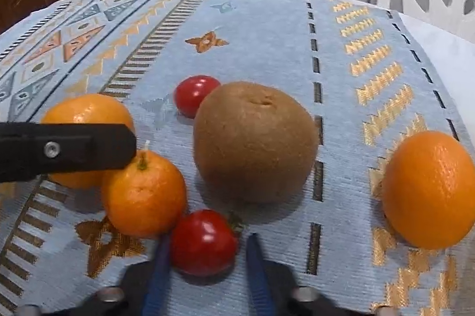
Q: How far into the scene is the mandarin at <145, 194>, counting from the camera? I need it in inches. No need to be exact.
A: 4 in.
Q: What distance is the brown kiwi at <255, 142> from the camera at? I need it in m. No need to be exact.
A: 0.11 m.
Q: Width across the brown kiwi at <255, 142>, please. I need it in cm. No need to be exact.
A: 5 cm.
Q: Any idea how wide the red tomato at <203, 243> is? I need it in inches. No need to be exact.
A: 1 in.
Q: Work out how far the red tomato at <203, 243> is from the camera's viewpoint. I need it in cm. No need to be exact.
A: 11 cm.
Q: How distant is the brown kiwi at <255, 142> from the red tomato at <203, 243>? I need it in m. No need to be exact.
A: 0.04 m.
